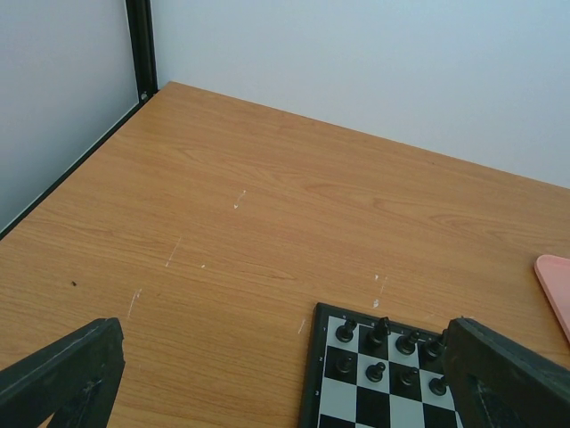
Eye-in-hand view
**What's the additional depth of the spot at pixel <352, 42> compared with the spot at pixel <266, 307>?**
The camera's distance to the spot at pixel <352, 42> is greater than its distance to the spot at pixel <266, 307> by 19.1 centimeters.

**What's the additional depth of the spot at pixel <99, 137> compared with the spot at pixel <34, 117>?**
The camera's distance to the spot at pixel <99, 137> is greater than its distance to the spot at pixel <34, 117> by 14.5 centimeters.

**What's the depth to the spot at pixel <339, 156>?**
The distance between the lens and the spot at pixel <339, 156> is 60.1 centimeters.

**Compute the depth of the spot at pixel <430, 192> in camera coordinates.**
Looking through the camera, the spot at pixel <430, 192> is about 57.8 centimeters away.

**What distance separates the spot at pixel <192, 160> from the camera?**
From the look of it, the spot at pixel <192, 160> is 52.3 centimeters from the camera.

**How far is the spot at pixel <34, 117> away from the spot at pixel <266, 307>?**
The segment joining the spot at pixel <34, 117> and the spot at pixel <266, 307> has a length of 38.8 centimeters.

